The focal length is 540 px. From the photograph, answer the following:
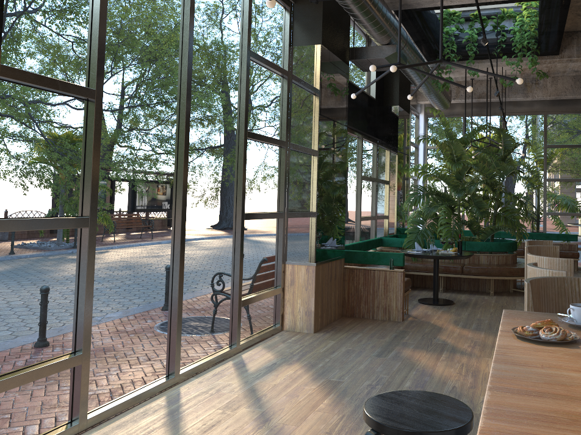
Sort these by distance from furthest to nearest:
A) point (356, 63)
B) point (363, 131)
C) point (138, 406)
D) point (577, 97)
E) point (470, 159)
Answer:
point (470, 159), point (577, 97), point (363, 131), point (356, 63), point (138, 406)

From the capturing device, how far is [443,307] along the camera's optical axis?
7.70 m

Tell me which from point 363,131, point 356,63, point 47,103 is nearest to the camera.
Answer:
point 47,103

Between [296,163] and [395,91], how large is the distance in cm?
432

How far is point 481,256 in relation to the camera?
9096 millimetres

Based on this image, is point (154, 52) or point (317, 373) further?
point (317, 373)

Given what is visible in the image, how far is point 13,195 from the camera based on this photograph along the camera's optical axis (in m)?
3.14

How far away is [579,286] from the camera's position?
105 inches

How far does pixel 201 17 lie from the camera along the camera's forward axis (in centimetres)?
466

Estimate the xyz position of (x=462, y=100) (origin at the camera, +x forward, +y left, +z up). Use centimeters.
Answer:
(1245, -409, 280)

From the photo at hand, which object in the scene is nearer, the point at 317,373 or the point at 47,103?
the point at 47,103

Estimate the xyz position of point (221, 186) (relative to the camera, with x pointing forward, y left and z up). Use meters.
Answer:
(5.09, 0.63, 0.30)

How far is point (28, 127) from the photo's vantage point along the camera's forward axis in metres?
3.20

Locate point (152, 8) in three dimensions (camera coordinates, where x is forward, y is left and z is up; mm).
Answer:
(4081, 1035, 1577)

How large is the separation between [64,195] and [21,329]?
793 mm

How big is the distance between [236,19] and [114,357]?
3198mm

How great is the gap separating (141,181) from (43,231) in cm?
89

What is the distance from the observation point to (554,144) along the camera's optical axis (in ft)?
40.8

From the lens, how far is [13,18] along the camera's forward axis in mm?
3056

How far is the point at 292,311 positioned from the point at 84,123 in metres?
3.44

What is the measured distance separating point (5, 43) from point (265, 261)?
11.6ft

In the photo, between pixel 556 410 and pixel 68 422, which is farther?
pixel 68 422

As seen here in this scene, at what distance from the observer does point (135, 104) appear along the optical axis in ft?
13.1
